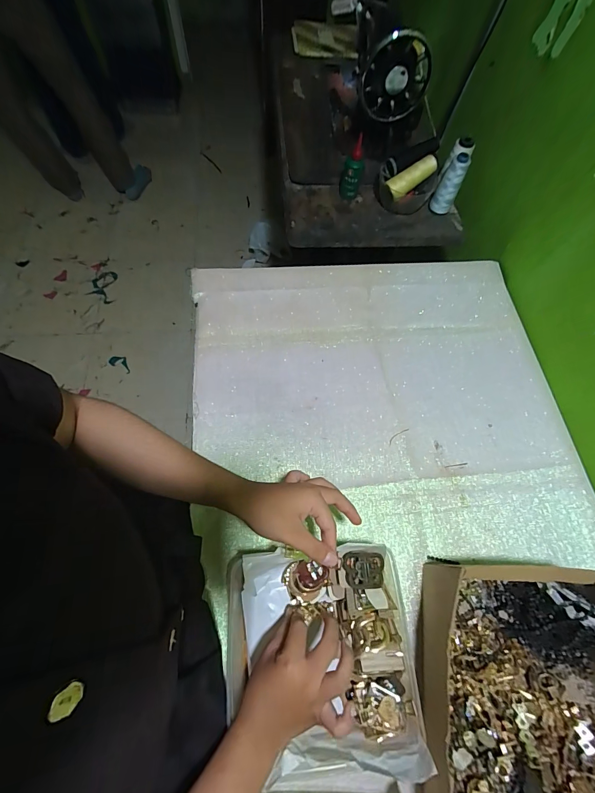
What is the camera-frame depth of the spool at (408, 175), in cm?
69.1
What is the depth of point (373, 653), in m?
0.336
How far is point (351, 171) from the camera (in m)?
0.682
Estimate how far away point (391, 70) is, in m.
0.622
